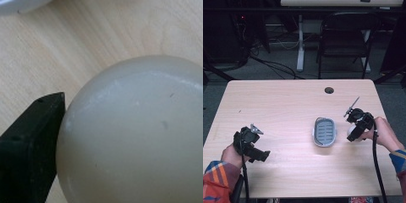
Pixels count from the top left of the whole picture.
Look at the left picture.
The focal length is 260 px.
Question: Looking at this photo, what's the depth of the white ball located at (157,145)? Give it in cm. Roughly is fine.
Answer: 8 cm

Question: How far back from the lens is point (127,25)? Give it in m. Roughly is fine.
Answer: 0.16 m

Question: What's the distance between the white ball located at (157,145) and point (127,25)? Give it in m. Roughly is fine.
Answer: 0.11 m

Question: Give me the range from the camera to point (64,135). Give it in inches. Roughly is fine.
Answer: 3 in

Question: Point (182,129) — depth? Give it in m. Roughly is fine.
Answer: 0.08 m

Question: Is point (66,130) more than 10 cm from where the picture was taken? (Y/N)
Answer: N

